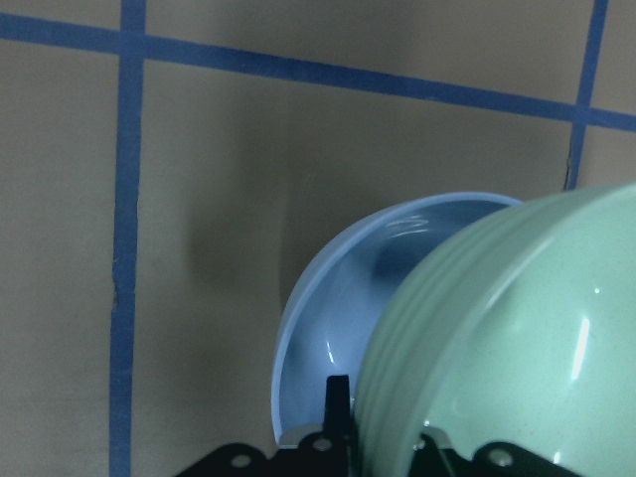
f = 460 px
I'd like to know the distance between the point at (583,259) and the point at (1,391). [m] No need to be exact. Approximately 0.25m.
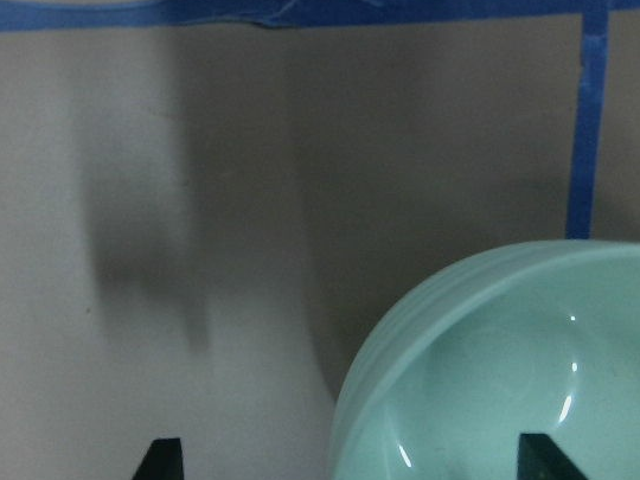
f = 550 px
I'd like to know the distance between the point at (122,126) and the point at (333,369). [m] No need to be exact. Approximately 0.11m.
